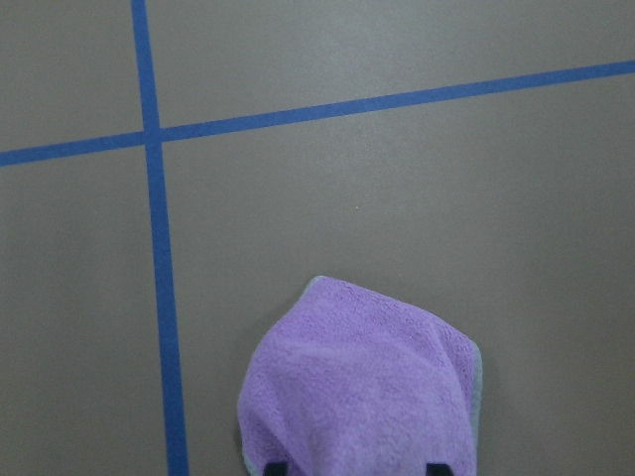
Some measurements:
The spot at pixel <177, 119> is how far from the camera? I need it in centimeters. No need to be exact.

29 centimeters

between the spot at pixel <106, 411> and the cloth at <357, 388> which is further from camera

The spot at pixel <106, 411>

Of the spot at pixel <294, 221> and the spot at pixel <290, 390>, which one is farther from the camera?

The spot at pixel <294, 221>

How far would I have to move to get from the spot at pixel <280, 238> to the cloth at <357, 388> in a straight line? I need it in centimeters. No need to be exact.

11 centimeters

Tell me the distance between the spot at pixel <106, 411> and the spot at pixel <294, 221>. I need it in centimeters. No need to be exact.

14 centimeters

